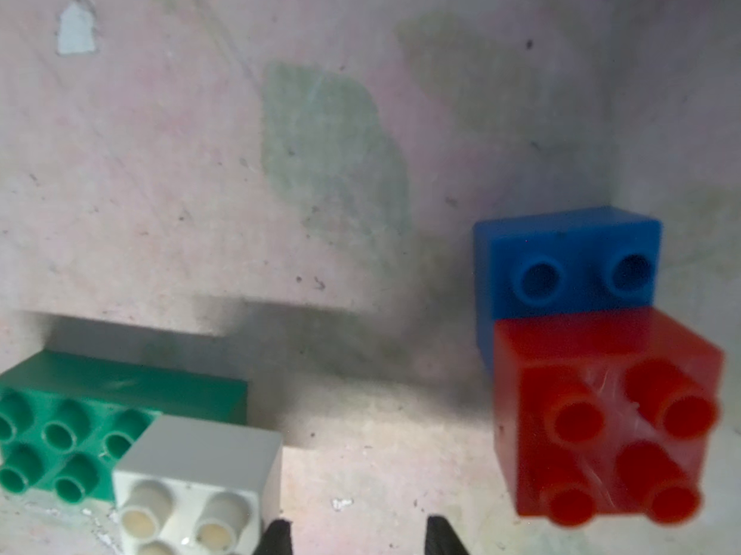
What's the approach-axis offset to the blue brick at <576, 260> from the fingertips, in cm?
Around 1.0 cm forward.

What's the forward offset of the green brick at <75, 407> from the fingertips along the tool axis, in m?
The green brick at <75, 407> is 0.017 m ahead.

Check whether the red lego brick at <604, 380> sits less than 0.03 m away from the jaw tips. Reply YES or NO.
NO

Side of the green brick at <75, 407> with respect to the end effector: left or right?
Looks like left.

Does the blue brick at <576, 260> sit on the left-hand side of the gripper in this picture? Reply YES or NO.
NO

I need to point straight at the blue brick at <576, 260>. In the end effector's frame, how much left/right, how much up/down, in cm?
Shift 4.4 cm right and 5.9 cm up.

